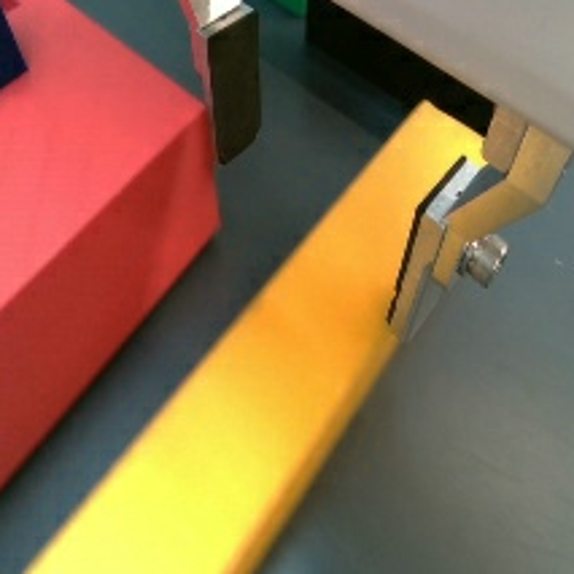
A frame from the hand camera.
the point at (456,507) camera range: 146mm
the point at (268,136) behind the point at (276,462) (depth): 110mm
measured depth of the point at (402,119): 234mm
